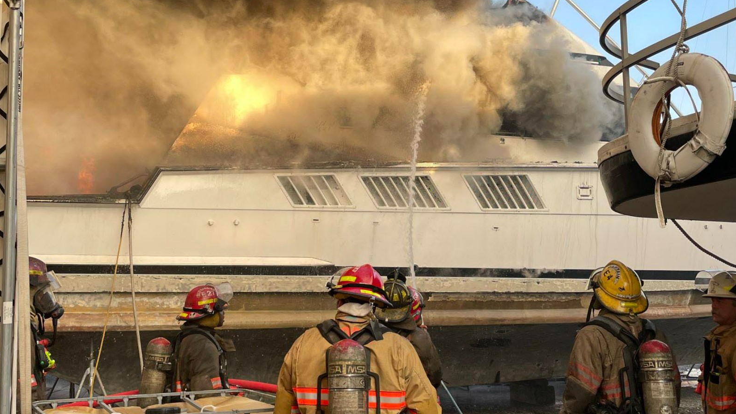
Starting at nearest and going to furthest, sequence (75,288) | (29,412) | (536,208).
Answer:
(29,412) → (75,288) → (536,208)

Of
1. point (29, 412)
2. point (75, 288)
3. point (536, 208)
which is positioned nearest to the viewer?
point (29, 412)

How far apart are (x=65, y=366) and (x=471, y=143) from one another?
6737mm

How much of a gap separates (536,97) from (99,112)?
6.86 meters

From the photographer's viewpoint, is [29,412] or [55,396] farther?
[55,396]

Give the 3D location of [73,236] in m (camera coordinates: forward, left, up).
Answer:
(8.97, 3.89, -0.39)

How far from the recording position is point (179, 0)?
10.8 meters

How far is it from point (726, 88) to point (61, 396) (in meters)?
11.0

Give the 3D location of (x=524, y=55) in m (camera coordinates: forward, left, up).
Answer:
(11.31, -2.57, 2.50)

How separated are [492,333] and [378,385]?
768cm

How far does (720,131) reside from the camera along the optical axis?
11.5 ft

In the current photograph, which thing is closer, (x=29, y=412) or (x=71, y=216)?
(x=29, y=412)

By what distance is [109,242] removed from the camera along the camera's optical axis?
9011 mm

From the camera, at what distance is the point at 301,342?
3169mm

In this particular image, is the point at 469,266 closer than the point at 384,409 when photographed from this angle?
No

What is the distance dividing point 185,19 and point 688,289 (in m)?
9.32

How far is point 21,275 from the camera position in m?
2.97

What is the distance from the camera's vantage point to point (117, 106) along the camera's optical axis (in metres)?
10.3

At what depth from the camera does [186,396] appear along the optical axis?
4.17 m

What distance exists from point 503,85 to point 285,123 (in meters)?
3.64

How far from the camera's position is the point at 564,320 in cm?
1072

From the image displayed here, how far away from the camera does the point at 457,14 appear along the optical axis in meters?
11.6

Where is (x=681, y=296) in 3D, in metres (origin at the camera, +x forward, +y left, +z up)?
(11.44, -5.22, -1.49)
